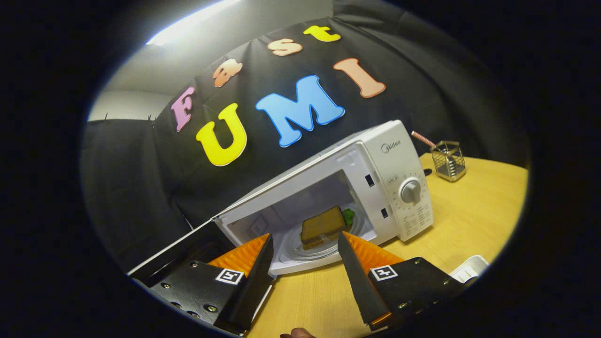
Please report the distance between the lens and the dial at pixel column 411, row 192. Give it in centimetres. 18.9 cm.
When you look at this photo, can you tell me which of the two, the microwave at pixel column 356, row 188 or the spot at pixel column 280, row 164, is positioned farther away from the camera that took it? The spot at pixel column 280, row 164.
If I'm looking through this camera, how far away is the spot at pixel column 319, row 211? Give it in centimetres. 49.5 cm.
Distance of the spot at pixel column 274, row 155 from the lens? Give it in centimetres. 65.6 cm.
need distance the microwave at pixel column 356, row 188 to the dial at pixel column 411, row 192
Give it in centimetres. 8.7 cm.
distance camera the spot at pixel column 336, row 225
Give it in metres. 0.314 m.
